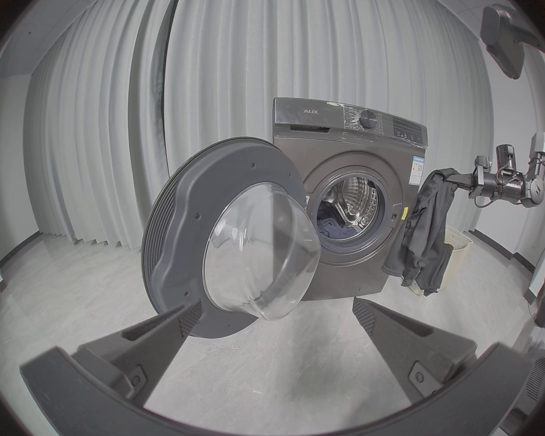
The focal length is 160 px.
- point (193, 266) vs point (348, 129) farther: point (348, 129)
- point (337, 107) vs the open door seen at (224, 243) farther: point (337, 107)
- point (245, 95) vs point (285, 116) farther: point (245, 95)
